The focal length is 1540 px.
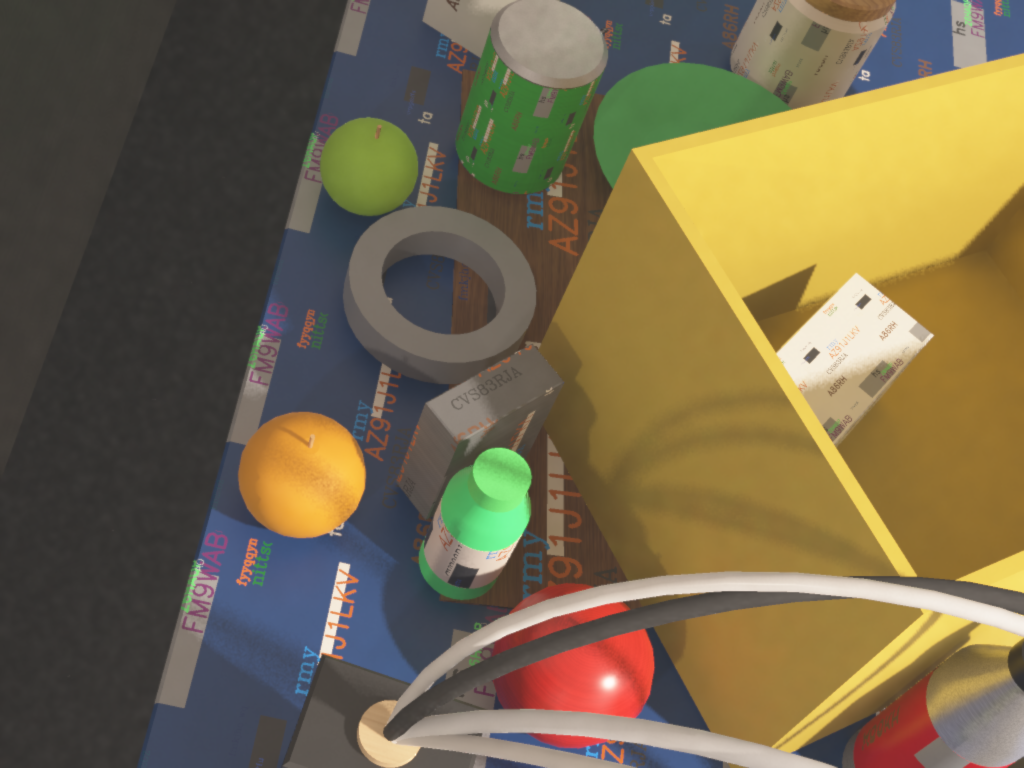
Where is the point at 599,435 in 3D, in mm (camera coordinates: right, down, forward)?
(49, 29, 855)

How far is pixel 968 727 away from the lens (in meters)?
0.737

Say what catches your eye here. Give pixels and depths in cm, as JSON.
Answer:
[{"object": "can", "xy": [530, 95], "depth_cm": 92.2}, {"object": "box", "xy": [478, 423], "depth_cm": 79.8}]

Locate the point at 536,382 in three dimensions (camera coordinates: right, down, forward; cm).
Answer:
(1.3, -0.1, 82.0)

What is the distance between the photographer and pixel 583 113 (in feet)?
3.141

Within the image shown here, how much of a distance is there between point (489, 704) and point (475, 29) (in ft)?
1.553

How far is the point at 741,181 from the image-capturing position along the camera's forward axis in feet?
2.664

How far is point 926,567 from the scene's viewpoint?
923 mm

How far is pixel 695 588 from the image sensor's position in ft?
1.735

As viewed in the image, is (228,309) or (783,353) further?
(228,309)

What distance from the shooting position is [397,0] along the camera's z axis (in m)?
1.075

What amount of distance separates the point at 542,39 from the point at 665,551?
1.056 feet

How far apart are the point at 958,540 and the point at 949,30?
462 millimetres

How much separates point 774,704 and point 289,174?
4.755ft

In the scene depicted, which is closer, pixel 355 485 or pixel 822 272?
pixel 355 485

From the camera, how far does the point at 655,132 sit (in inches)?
41.70

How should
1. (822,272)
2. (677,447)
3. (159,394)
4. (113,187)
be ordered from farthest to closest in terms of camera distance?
1. (113,187)
2. (159,394)
3. (822,272)
4. (677,447)

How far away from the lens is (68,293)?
189.4cm
